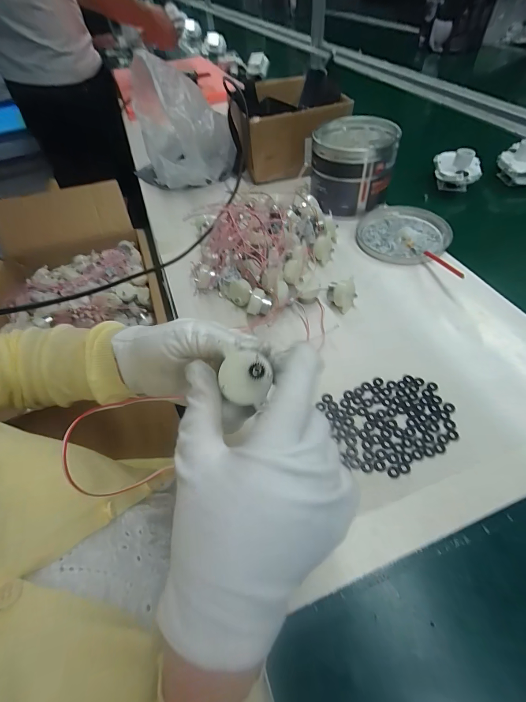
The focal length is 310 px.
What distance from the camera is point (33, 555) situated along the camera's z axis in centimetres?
17.3

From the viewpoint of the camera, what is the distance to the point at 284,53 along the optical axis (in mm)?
1398

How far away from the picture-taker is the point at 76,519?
207 mm

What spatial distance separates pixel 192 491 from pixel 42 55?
129.8 centimetres

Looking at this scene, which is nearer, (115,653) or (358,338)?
(115,653)

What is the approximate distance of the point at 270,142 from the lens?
0.571m

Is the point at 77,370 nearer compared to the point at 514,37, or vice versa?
the point at 77,370

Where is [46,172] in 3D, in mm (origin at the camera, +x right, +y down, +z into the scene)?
(-891, -736, 1287)

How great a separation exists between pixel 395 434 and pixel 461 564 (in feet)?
0.337

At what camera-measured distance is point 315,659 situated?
19.5 centimetres

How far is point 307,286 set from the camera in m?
0.378

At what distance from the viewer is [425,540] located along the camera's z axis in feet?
0.757

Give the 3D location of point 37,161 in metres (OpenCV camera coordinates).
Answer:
(-0.901, -0.757, 1.251)

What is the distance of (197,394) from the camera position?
17.8cm

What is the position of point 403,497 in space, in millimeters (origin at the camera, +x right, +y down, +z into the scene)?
(116, 120, 250)

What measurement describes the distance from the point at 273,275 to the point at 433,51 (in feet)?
4.407

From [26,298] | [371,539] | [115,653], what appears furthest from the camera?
[26,298]

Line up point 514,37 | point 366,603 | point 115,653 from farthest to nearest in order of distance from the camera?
point 514,37 > point 366,603 > point 115,653

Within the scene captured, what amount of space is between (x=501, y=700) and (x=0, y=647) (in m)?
0.276

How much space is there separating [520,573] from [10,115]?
71.44 inches

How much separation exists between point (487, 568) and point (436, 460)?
3.09 inches

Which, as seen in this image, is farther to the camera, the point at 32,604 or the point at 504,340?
the point at 504,340

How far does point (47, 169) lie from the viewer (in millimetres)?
1279
